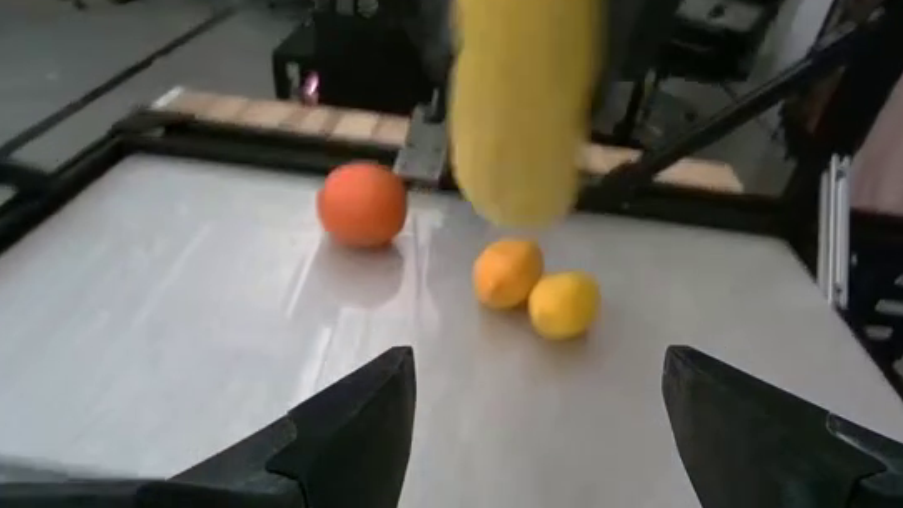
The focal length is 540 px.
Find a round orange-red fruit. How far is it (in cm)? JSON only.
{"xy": [362, 204], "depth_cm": 44.8}
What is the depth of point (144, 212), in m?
0.481
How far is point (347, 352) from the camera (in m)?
0.386
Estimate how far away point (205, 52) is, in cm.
311.4
